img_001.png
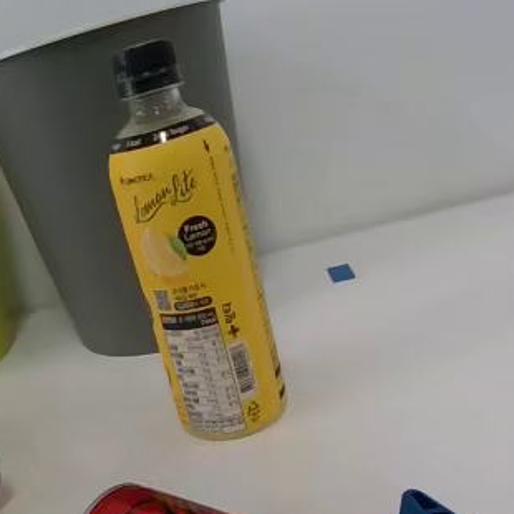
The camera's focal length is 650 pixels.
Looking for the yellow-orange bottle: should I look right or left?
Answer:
Left.
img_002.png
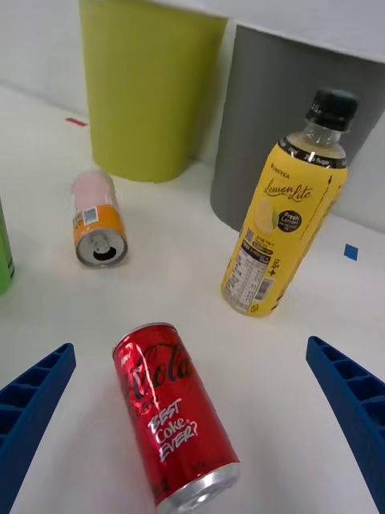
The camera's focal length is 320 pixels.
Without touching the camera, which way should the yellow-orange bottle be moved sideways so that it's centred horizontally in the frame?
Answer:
Left.
